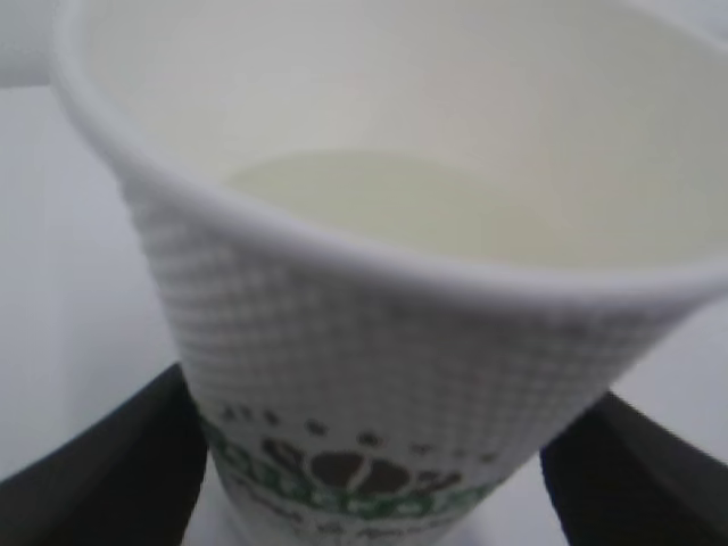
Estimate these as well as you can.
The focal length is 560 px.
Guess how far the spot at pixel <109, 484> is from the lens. About 71 mm.
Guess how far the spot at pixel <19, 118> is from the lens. About 252 mm.
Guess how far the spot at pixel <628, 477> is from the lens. About 74 mm.
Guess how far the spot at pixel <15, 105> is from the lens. About 259 mm.
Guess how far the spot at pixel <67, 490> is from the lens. About 67 mm.
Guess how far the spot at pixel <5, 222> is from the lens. About 208 mm.
